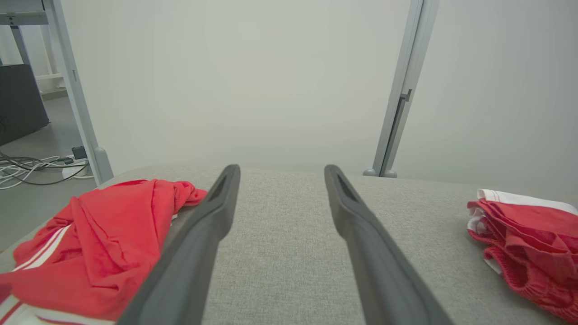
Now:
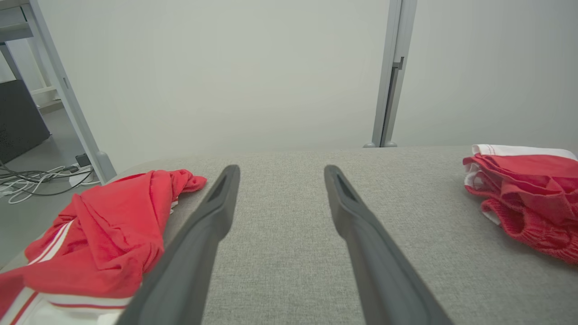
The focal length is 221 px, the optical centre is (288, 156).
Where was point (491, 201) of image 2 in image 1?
[494, 250]
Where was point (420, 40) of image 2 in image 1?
[428, 76]
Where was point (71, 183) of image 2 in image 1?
[64, 175]
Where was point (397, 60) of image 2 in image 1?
[405, 92]
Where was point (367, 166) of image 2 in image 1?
[370, 197]
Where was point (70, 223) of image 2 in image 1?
[66, 228]
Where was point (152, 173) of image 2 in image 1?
[155, 183]
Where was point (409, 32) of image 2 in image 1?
[419, 67]
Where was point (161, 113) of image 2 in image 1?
[166, 117]
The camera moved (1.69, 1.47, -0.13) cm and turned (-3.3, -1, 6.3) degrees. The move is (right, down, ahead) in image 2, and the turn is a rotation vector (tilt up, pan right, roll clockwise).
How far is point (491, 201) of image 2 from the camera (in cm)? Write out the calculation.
In image 1: (494, 250)
Lens distortion: too large to triangulate
Depth ≈ 23.7 cm
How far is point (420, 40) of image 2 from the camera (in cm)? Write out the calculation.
In image 1: (428, 76)
Lens distortion: small
With the camera's turn undone = (428, 76) rotated by (3.3, 1, -6.3) degrees = (426, 44)
Parallax in x = 426 - 420 = 6 px, too small to triangulate
Depth ≈ 58.5 cm
